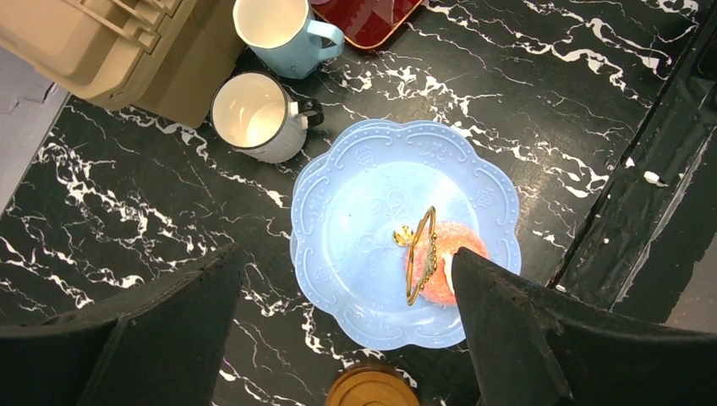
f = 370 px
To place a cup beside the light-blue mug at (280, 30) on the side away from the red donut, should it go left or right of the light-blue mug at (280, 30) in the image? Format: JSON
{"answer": "left"}
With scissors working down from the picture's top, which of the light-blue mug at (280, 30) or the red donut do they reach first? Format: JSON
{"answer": "the light-blue mug"}
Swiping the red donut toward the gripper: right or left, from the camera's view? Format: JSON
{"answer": "left"}
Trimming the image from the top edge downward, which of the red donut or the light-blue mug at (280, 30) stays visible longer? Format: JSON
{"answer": "the red donut"}
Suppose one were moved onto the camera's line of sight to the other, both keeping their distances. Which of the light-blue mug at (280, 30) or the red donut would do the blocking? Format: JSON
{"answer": "the red donut"}
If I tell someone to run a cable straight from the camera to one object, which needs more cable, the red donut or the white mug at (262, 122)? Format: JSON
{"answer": "the white mug"}
